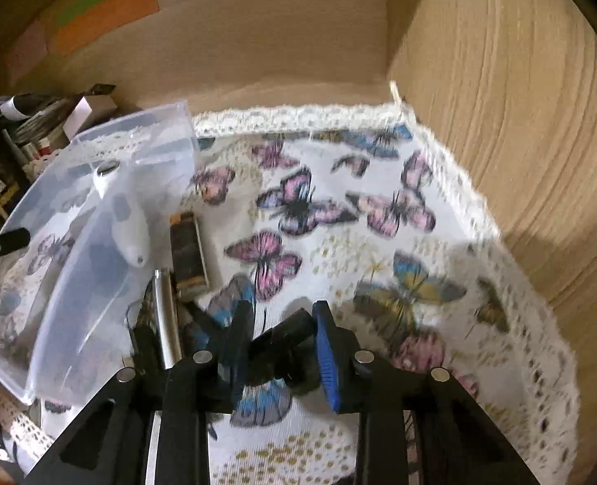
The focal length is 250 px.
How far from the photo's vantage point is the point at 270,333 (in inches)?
4.43

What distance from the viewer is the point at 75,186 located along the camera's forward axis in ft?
0.810

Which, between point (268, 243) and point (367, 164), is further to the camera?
point (367, 164)

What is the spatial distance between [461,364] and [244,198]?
0.204 metres

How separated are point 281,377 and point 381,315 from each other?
2.64 inches

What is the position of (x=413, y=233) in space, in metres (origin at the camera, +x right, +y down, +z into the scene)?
(0.089, -0.007, 0.182)

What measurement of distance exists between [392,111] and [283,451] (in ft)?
1.102

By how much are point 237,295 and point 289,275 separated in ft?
0.116

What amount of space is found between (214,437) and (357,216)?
0.178m

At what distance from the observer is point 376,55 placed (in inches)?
10.99

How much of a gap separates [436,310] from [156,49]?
17.67 inches

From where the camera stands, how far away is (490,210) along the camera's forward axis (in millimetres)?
145

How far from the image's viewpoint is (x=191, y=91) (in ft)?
1.025

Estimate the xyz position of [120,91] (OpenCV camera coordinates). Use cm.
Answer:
(-28.2, -25.1, 28.2)

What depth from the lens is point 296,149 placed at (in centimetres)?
25.8

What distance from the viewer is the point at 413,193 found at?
21.2cm

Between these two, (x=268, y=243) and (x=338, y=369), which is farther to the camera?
(x=268, y=243)

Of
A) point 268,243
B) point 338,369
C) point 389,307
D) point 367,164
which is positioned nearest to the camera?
point 338,369

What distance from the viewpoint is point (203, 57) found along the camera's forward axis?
0.898 feet

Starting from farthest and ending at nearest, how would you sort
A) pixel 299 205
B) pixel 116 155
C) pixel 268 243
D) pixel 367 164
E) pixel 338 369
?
pixel 116 155, pixel 367 164, pixel 299 205, pixel 268 243, pixel 338 369

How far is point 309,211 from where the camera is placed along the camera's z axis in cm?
20.0

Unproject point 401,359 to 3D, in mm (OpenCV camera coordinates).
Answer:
(57, 63, 120)
